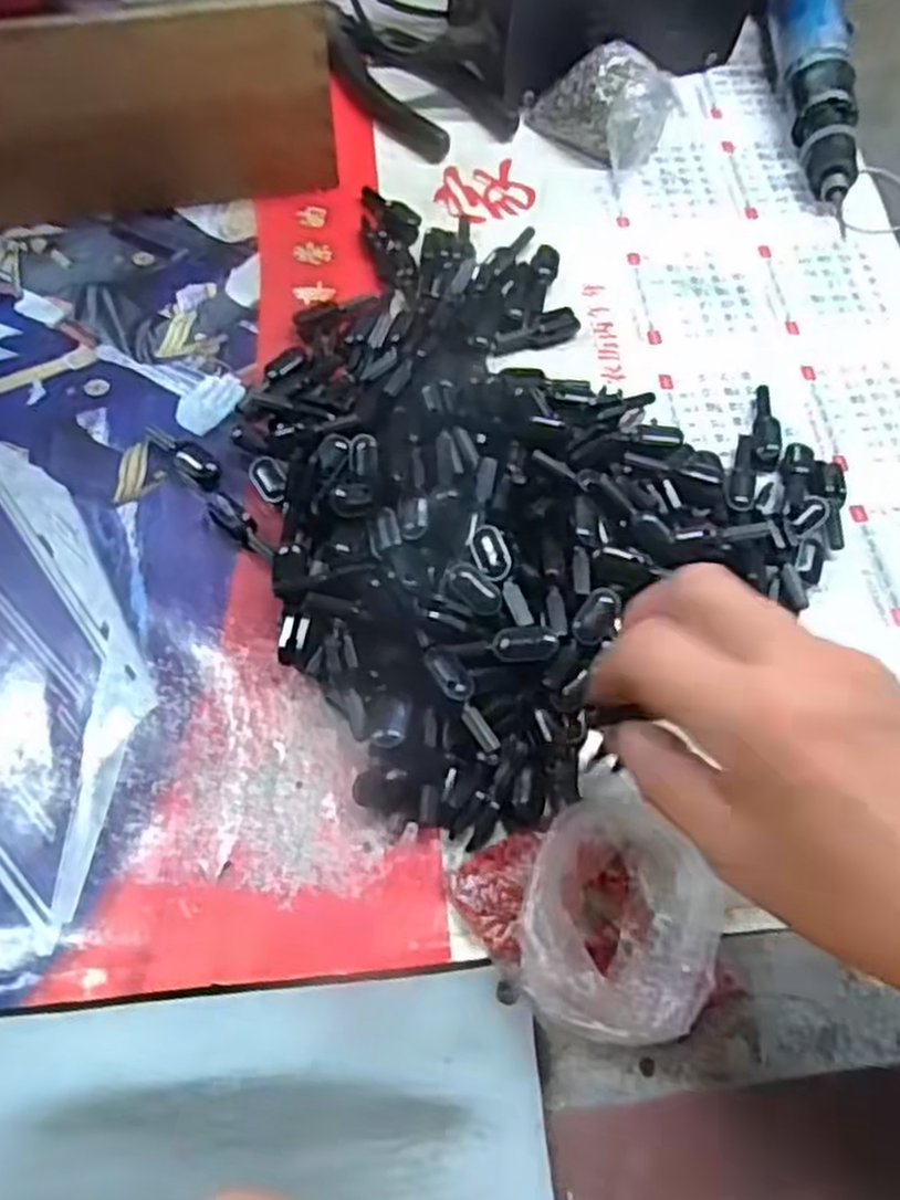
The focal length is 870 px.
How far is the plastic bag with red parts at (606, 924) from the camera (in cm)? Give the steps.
Edges: (616, 772), (501, 1001)
True size ≈ 8.7 cm
Size in pixels = √((616 − 501)² + (1001 − 772)²) = 256 px
Distance from the camera = focal length × true size ÷ size in pixels = 870 × 8.7 ÷ 256 = 29.6 cm
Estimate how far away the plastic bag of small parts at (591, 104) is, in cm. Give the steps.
Edges: (638, 51), (562, 147)
True size ≈ 6.8 cm
Size in pixels = √((638 − 562)² + (147 − 51)²) = 122 px
Distance from the camera = focal length × true size ÷ size in pixels = 870 × 6.8 ÷ 122 = 48.5 cm
